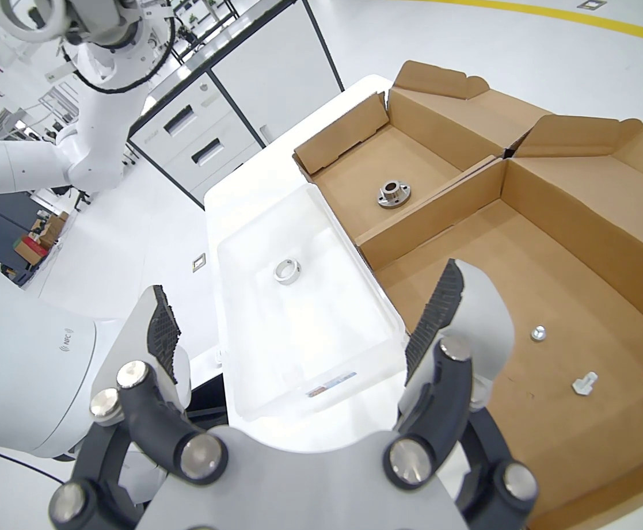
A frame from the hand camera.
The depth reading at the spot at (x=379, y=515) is 0.05 m.
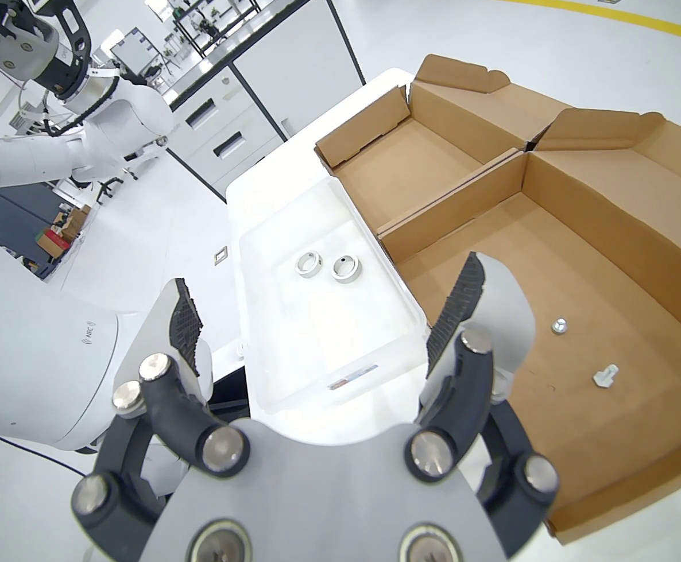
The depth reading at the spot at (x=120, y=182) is 4.29 m.
